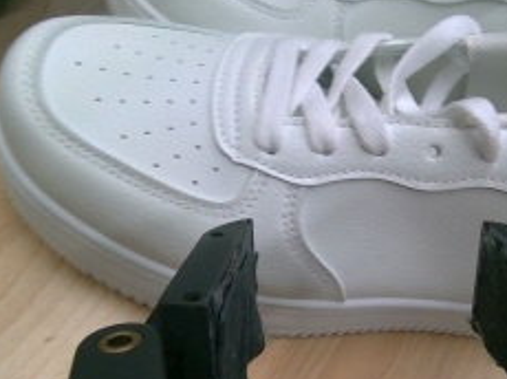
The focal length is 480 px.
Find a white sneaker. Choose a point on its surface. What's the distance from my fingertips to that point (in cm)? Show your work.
Where the fingertips would meet: pixel (362, 259), depth ≈ 11.2 cm
White sneaker: pixel (175, 128), depth ≈ 14.7 cm
Ahead = object depth - fingertip depth = 14.7 - 11.2 = 3.5 cm
Right of the fingertips ≈ -5.4 cm
Down from the fingertips ≈ -4.0 cm
Distance = √(ahead² + right² + down²) = √(3.5² + (-5.4)² + (-4.0)²) = 7.6 cm
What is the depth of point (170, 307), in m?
0.072
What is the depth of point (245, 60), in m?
0.157
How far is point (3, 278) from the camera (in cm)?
16.7
